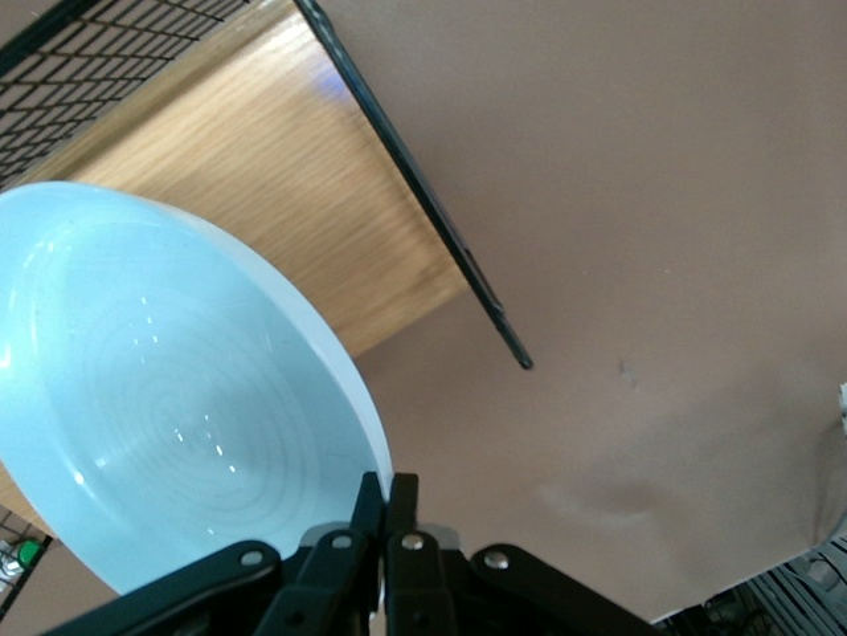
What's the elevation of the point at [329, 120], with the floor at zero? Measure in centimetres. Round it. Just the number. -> 16
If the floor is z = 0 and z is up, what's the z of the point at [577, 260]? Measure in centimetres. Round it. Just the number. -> 0
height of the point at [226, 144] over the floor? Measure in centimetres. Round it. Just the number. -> 16
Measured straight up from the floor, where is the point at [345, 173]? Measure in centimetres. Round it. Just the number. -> 16
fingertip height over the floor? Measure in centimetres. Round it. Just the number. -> 27
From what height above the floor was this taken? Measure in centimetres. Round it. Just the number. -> 40
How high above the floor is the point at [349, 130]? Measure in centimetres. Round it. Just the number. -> 16
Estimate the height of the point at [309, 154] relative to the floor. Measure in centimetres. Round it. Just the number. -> 16
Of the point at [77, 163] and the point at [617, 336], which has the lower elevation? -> point at [617, 336]
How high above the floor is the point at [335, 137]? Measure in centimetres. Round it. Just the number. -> 16
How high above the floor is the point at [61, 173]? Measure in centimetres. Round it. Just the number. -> 16
